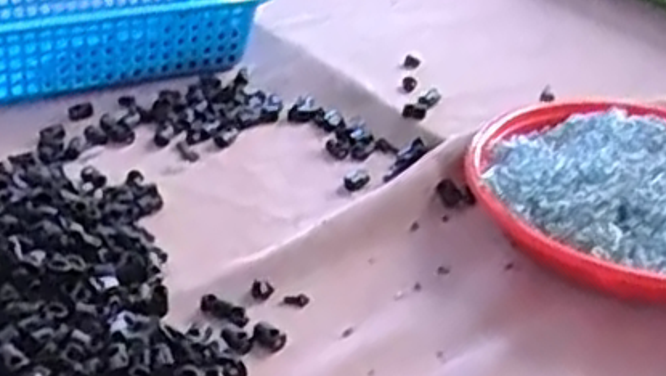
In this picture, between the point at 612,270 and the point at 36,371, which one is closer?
the point at 36,371

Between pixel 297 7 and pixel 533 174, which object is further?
pixel 297 7

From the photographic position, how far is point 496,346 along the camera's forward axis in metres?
0.62

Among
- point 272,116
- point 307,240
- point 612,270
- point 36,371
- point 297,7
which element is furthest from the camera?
point 297,7

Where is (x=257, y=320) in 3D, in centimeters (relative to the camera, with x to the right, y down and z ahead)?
(-4.7, 8.2, 61.5)

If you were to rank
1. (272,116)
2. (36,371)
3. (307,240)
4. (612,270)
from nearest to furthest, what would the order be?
(36,371), (612,270), (307,240), (272,116)

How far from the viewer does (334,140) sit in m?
0.82

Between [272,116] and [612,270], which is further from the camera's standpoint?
[272,116]

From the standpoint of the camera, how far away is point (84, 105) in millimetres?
852

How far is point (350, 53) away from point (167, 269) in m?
0.37

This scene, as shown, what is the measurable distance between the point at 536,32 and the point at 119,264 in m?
0.58

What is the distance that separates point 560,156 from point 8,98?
18.22 inches

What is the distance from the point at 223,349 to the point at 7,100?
14.98 inches

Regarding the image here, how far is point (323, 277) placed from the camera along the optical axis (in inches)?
26.19

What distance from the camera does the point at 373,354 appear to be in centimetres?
60.5

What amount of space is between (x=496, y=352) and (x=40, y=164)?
369 mm

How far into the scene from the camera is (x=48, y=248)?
63.0 centimetres

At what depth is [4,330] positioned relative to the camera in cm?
57.0

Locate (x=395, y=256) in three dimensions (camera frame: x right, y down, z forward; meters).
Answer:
(0.044, 0.048, 0.695)

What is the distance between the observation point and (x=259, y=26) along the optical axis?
0.98 metres

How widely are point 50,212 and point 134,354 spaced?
0.14 metres

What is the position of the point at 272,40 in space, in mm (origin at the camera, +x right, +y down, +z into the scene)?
(-59, -141, 961)

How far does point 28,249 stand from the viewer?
627 mm
